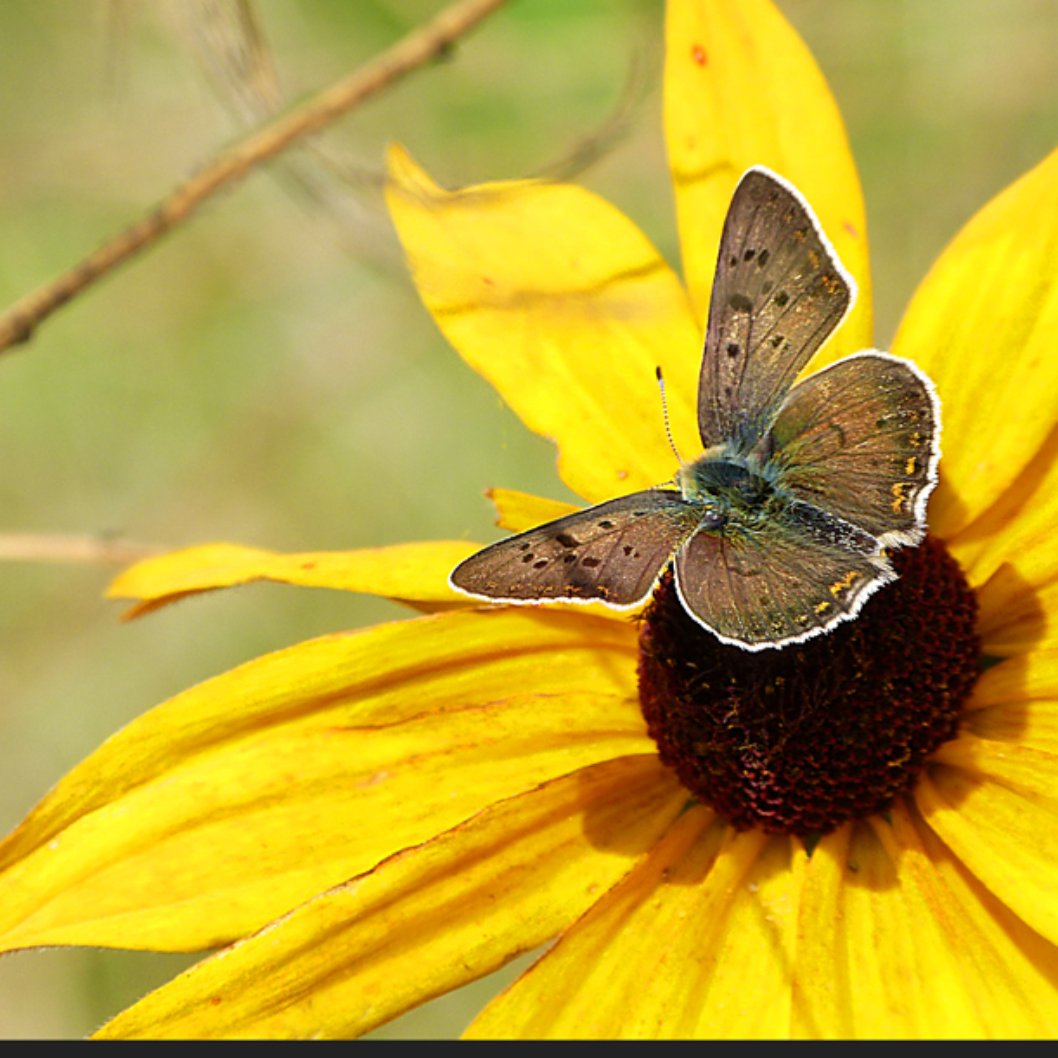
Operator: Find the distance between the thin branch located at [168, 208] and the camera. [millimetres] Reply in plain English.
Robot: From the lens, the thin branch located at [168, 208] is about 121 millimetres away.
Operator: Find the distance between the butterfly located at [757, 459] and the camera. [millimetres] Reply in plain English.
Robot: From the lens, the butterfly located at [757, 459] is about 109 millimetres away.
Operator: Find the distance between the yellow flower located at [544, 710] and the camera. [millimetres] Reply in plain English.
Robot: From the lens, the yellow flower located at [544, 710] is about 116 millimetres away.
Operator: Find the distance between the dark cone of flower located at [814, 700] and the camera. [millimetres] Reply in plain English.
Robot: From the lens, the dark cone of flower located at [814, 700] is about 108 millimetres away.
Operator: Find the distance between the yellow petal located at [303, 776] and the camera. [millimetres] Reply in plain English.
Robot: From the lens, the yellow petal located at [303, 776] is about 113 millimetres away.
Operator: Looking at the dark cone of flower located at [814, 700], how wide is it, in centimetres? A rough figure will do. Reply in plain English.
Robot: Measured across, the dark cone of flower located at [814, 700] comes to 2 centimetres.
